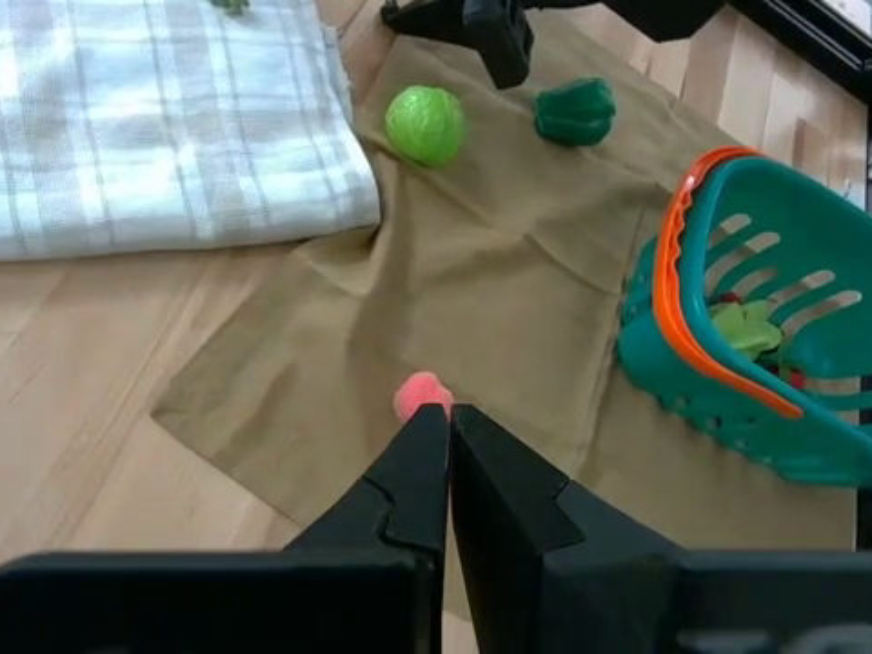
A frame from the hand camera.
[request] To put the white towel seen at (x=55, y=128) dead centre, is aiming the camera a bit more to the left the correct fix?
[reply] yes
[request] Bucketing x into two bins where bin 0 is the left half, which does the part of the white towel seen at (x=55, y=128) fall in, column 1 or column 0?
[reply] column 0
